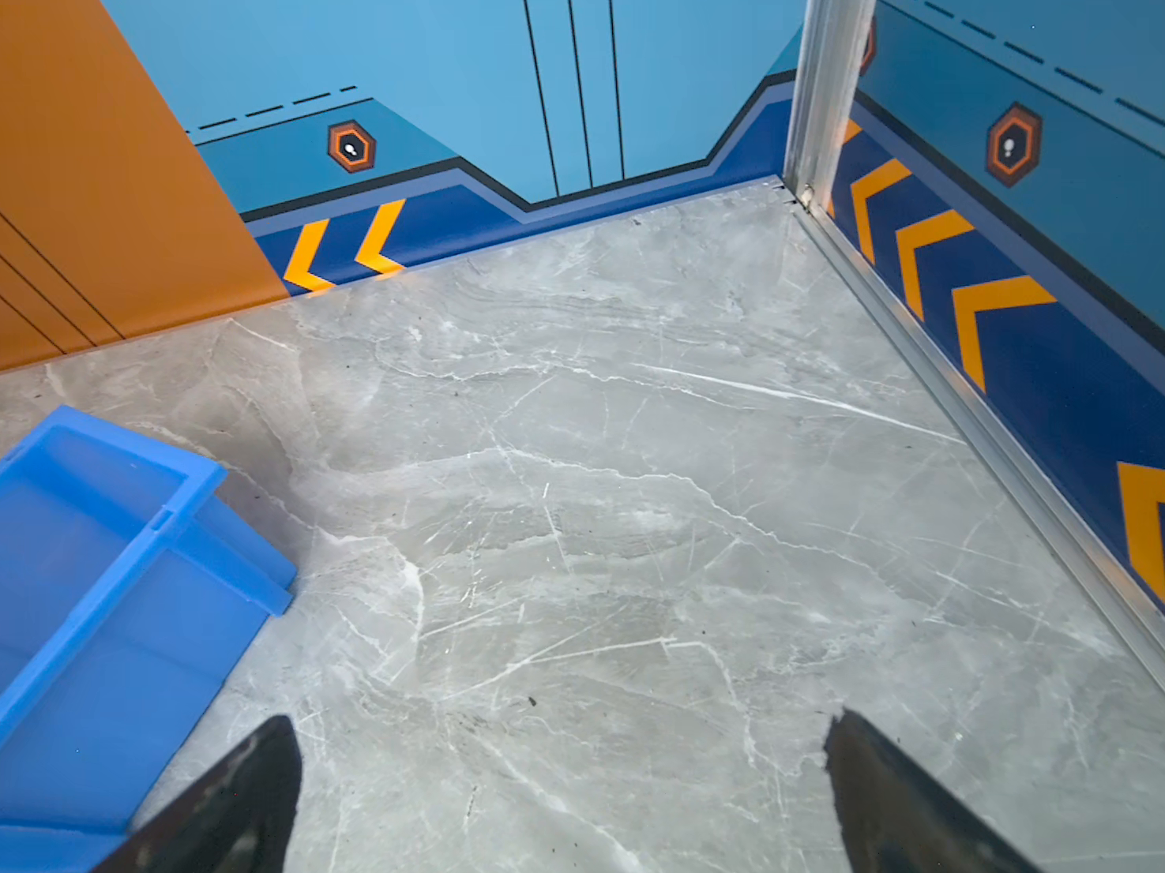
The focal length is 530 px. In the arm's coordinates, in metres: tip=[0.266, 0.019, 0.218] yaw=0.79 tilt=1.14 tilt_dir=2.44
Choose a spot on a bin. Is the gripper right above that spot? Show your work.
Bin: at (4, 773)
Going straight down, the gripper lands at: (635, 830)
Gap right in the picture ≈ -0.269 m
Gap up in the picture ≈ 0.020 m
Picture right, in the arm's axes = (cos(yaw), sin(yaw)) = (cos(0.79), sin(0.79)) = (0.704, 0.710)
Picture up, in the arm's axes = (-sin(yaw), cos(yaw)) = (-0.710, 0.704)
Move = gap right * picture right + gap up * picture up = -0.269 * (0.704, 0.710) + 0.020 * (-0.710, 0.704) = (-0.204, -0.177) m
Goal = tip + move = (0.266, 0.019) + (-0.204, -0.177) = (0.062, -0.158) m
Distance to move = sqrt((-0.204)^2 + (-0.177)^2) = 0.270 m
Lined up (within 0.02 m)? 0.270 >= 0.02, so no
